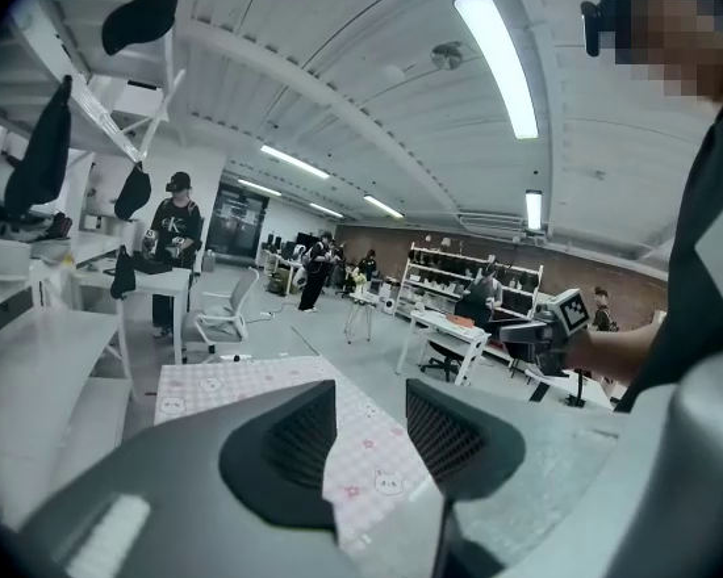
Question: Could you estimate how far point x=239, y=302 is from the camera? In metres, please. Tell me briefly.
Answer: Around 1.27 metres.

Question: Tell me how much more distant point x=312, y=298 is than point x=450, y=156. In metres, please. Tell me briefly.
Answer: I'd say 1.25 metres.

Question: Say the depth of point x=505, y=357. In metres, please. Tell me briefly.
Answer: Somewhere near 3.03 metres.

